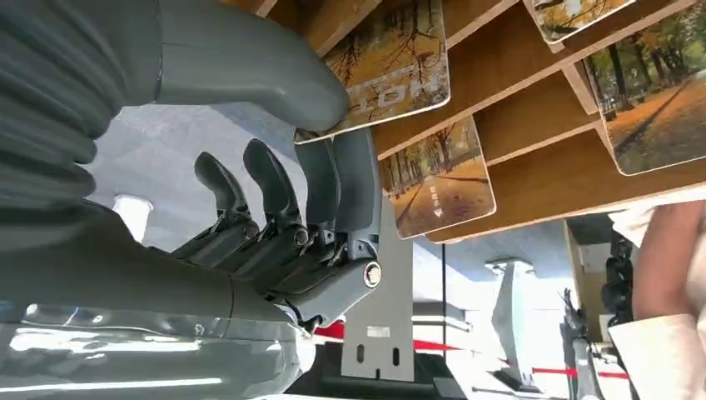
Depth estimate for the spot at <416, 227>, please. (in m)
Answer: The camera is 0.174 metres from the spot at <416, 227>.
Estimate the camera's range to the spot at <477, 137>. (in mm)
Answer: 151 millimetres from the camera.
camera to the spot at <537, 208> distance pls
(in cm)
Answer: Roughly 15.7 centimetres.
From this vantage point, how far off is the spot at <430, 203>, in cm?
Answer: I'd say 16.9 centimetres.
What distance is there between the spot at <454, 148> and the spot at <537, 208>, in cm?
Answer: Around 4.5 centimetres.
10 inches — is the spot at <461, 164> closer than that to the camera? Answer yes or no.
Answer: yes
